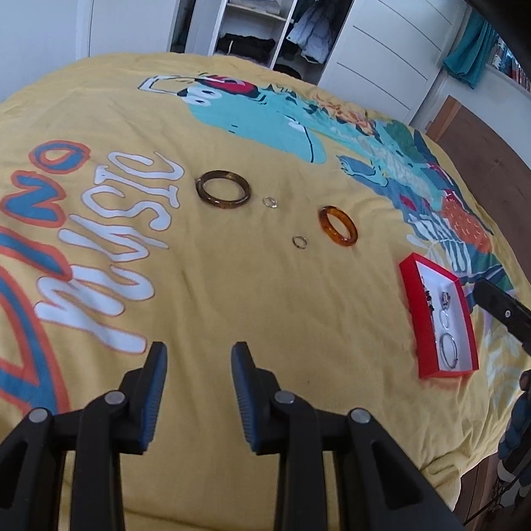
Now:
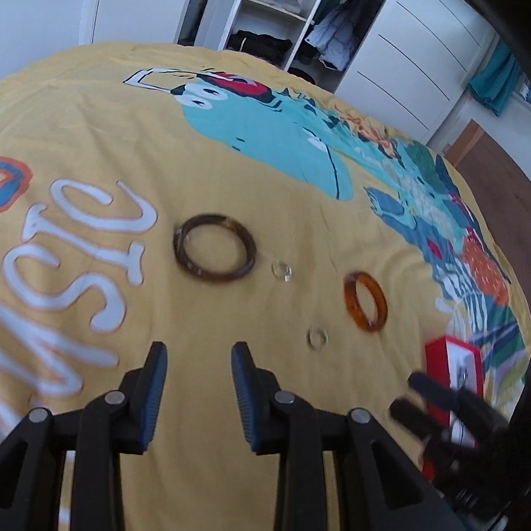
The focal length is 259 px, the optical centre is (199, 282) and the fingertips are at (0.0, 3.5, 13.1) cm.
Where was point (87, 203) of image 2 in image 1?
[135, 164]
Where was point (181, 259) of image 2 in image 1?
[202, 195]
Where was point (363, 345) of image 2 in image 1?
[339, 252]
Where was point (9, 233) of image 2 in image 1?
[83, 181]
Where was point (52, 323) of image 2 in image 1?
[126, 224]
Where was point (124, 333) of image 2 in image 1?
[172, 231]
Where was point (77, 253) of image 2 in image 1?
[135, 190]
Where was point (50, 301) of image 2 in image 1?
[122, 213]
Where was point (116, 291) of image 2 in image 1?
[164, 210]
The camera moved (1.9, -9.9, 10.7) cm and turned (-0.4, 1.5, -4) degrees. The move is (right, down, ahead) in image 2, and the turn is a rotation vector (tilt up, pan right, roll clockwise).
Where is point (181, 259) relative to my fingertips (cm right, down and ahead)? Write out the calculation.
Same point in image 1: (202, 195)
Lens distortion: too large to triangulate
Estimated depth ≈ 22.0 cm
Right of the camera = (x − centre x) × depth ÷ focal length = (181 − 199) × 22.0 ÷ 259 = -1.5 cm
Down from the camera = (y − centre y) × depth ÷ focal length = (259 − 282) × 22.0 ÷ 259 = -2.0 cm
Offset = (right, down, depth) − fingertips = (-1.5, -2.0, 22.0) − (0.0, 3.5, 13.1) = (-1.5, -5.5, 8.9) cm
Between the fingers? no
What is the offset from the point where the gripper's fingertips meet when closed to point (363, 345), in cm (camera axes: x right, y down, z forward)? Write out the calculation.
Same point in image 1: (339, 252)
Lens distortion: too large to triangulate
Estimated depth ≈ 22.8 cm
Right of the camera ≈ 17.3 cm
Down from the camera ≈ 6.7 cm
Offset = (right, down, depth) − fingertips = (17.3, 6.7, 22.8) − (0.0, 3.5, 13.1) = (17.3, 3.2, 9.7) cm
Between the fingers? no
